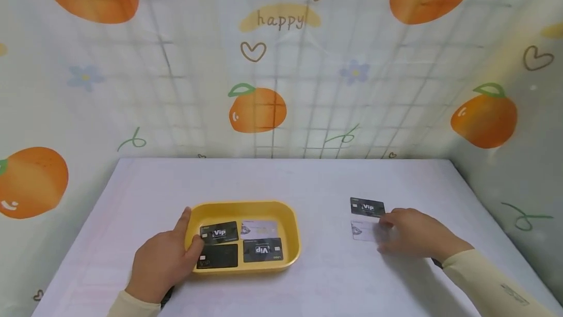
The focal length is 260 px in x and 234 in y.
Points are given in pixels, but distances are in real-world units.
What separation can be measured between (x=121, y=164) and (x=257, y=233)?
47.6 cm

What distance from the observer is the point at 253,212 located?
617mm

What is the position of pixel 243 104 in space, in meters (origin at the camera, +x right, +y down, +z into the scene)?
(-0.098, -0.153, 0.638)

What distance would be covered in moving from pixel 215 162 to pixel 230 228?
26.3 centimetres

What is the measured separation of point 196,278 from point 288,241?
206 mm

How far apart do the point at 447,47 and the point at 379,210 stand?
0.435 m

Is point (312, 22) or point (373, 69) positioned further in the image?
point (373, 69)

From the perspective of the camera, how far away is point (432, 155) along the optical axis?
84.3 cm

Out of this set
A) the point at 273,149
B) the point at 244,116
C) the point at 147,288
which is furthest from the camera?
the point at 273,149

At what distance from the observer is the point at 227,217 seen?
24.11 inches

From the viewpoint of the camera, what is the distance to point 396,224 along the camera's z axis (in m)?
0.542

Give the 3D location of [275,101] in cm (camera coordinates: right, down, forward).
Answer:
(-1.7, -16.1, 65.2)

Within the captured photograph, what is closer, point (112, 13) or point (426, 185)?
point (112, 13)

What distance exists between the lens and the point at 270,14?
0.483 meters

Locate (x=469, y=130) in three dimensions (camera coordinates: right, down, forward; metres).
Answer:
(0.519, -0.086, 0.729)

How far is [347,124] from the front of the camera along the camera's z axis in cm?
71.8

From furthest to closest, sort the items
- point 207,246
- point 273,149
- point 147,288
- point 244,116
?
1. point 273,149
2. point 244,116
3. point 207,246
4. point 147,288

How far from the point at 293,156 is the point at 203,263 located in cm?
42.3

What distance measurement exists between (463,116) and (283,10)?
1.866 feet

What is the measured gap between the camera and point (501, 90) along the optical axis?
0.640m

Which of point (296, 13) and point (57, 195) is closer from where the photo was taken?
point (296, 13)

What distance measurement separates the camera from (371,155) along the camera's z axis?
32.83 inches

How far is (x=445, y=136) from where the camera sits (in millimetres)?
776
